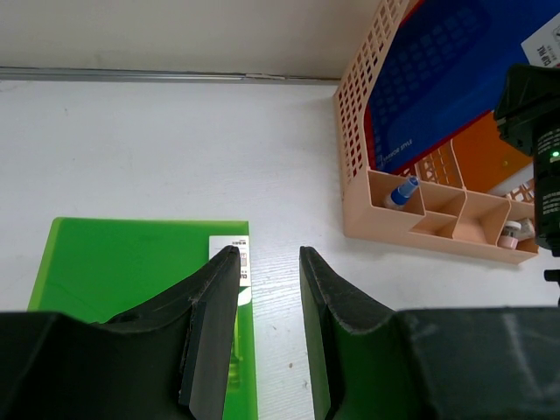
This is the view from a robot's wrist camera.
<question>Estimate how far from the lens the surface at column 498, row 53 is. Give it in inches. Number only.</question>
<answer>15.4</answer>
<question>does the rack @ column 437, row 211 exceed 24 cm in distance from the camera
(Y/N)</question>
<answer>Y</answer>
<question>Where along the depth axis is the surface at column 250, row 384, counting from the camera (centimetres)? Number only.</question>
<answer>38.4</answer>
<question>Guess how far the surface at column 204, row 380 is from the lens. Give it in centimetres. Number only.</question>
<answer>8.3</answer>
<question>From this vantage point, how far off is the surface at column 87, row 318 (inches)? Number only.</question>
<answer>14.8</answer>
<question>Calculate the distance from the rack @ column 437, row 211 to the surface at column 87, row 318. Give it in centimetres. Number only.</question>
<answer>50.3</answer>
